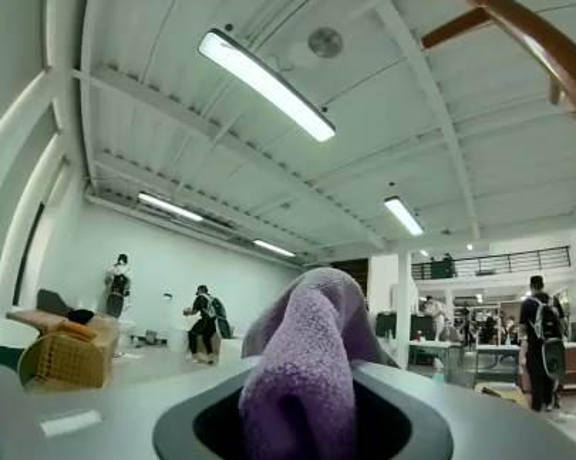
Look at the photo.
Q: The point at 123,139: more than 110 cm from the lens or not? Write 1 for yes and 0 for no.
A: 1
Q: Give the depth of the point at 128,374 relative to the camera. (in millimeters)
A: Roughly 2077 mm
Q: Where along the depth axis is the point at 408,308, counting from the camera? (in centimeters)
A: Roughly 347.7 cm
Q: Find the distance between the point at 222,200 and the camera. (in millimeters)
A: Roughly 3787 mm
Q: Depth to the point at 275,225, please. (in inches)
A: Roughly 174.1 in
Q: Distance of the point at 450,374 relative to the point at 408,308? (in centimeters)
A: Roughly 141.7 cm
